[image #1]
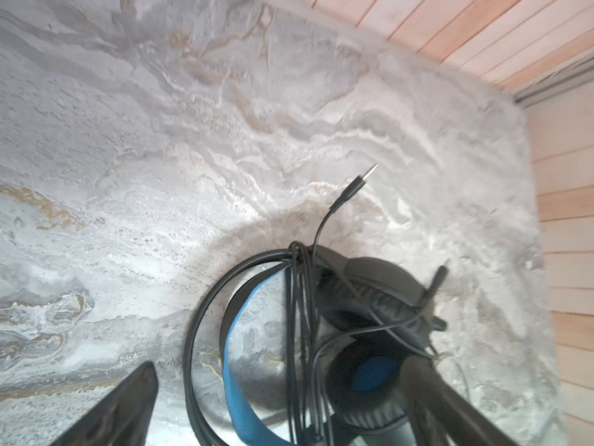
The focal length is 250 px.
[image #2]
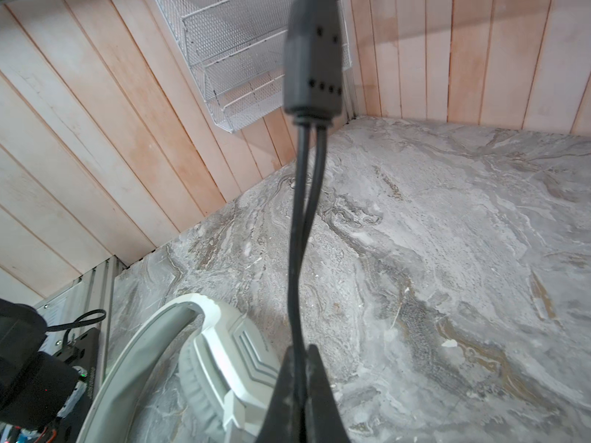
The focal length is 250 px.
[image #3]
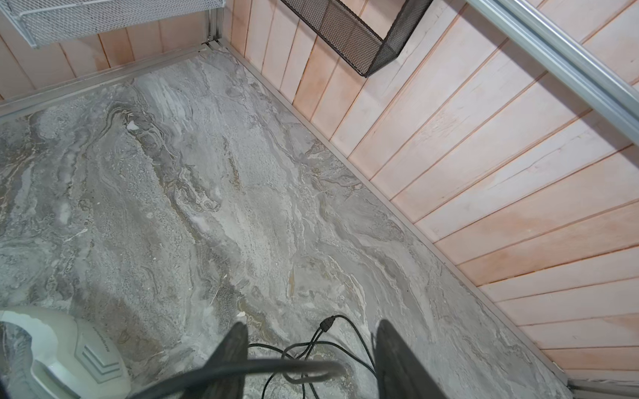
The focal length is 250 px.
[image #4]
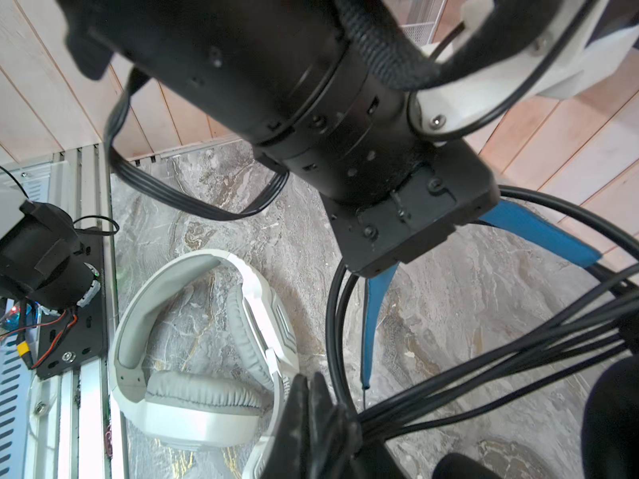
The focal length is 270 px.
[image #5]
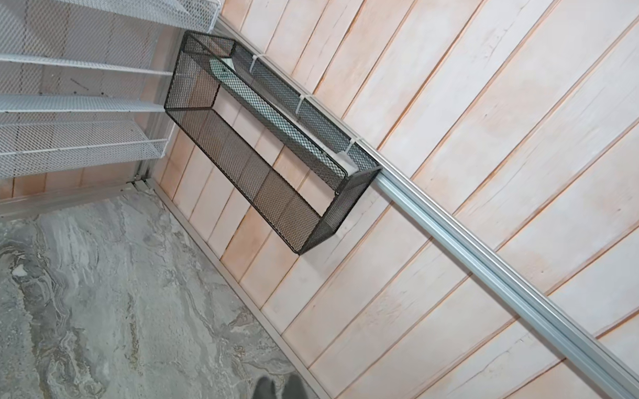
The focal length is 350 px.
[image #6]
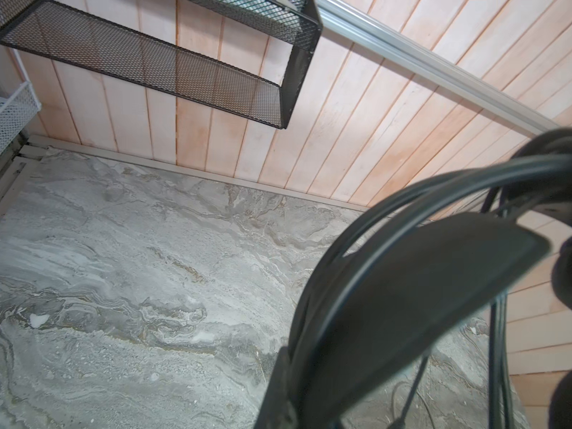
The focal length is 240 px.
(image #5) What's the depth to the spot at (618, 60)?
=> Approx. 42.0 centimetres.
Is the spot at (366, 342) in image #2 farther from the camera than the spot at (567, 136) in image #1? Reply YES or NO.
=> NO.
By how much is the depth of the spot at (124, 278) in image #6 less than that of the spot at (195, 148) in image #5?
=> 32.6 centimetres.
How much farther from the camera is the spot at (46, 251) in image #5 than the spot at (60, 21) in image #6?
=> 22.4 centimetres.
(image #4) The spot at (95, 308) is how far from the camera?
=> Approx. 34.1 centimetres.
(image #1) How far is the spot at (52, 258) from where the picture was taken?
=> Approx. 16.8 centimetres.
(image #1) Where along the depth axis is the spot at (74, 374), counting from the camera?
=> Approx. 16.7 centimetres.
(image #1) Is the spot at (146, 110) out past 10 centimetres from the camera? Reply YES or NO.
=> YES.
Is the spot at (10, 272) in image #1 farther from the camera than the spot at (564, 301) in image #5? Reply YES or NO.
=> NO.
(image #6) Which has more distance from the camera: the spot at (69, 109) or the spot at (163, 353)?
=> The spot at (69, 109).
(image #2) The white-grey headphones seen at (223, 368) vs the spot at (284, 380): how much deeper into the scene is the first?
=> Approx. 11.7 centimetres.
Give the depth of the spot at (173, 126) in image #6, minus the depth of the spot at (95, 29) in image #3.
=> 16.6 centimetres.
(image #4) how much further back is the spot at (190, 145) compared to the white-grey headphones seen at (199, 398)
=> Approx. 38.8 centimetres.
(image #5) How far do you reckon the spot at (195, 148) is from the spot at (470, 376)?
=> Approx. 63.3 centimetres.
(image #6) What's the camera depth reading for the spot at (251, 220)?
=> Approx. 56.6 centimetres.
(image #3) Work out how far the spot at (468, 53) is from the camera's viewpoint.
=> Approx. 39.4 centimetres.
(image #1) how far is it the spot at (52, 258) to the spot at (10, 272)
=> Approx. 2.4 centimetres.
